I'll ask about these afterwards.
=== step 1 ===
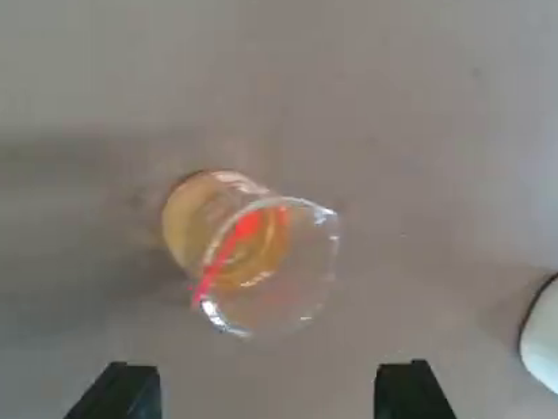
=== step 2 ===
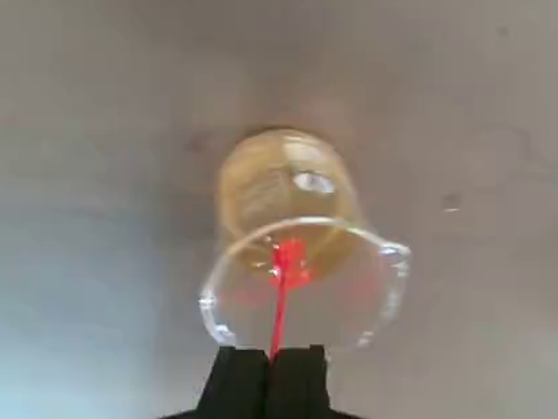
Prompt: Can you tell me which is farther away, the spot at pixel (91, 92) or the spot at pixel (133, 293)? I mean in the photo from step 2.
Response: The spot at pixel (133, 293).

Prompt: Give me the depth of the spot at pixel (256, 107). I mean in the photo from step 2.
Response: 26.3cm.

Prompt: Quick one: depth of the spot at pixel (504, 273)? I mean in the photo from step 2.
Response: 33.3cm.

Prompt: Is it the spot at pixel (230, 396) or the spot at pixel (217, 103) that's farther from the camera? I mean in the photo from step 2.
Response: The spot at pixel (217, 103).

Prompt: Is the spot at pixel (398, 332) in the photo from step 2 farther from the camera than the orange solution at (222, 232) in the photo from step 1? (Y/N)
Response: Y.

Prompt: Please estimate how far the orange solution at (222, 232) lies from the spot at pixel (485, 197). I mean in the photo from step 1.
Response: 29.2cm.

